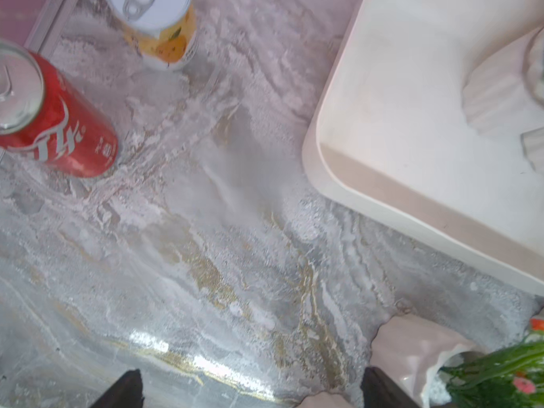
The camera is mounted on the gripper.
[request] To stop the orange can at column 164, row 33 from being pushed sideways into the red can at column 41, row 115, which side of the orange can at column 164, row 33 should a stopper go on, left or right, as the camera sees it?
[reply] Left
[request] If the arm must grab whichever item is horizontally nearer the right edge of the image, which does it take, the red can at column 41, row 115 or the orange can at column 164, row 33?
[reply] The orange can
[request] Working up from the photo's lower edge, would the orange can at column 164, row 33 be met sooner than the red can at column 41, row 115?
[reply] No
